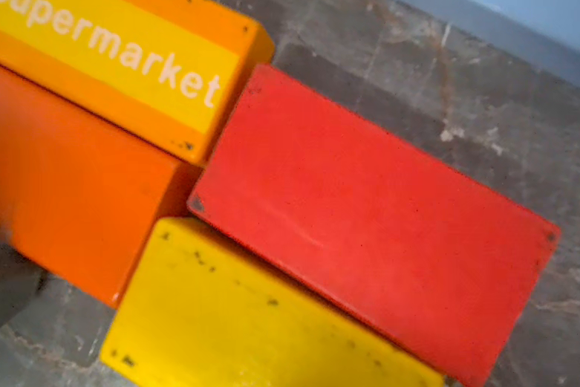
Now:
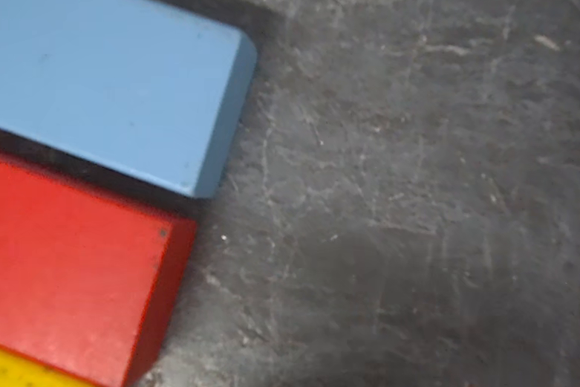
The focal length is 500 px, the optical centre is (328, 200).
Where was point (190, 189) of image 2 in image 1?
out of view
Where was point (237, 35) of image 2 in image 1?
out of view
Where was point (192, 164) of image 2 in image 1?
out of view
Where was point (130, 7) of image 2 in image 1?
out of view
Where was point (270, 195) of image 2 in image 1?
out of view
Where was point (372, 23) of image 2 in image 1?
out of view
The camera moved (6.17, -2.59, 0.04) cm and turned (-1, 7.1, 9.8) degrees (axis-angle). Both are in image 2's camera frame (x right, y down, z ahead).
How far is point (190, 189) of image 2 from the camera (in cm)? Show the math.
In image 1: out of view, so can't triangulate
Depth ≈ 8.6 cm
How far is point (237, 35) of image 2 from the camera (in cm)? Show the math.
In image 1: out of view, so can't triangulate
Depth ≈ 8.6 cm
